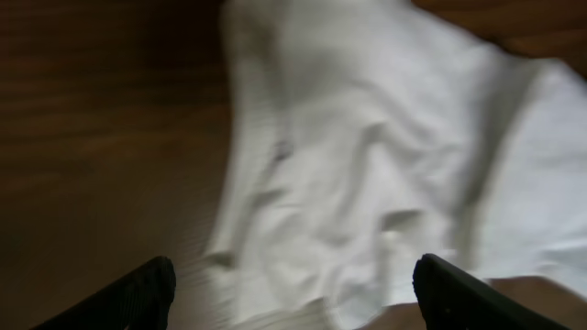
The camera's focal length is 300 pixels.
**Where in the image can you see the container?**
container not visible

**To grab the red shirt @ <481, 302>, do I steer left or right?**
not in view

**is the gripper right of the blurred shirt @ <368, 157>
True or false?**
false

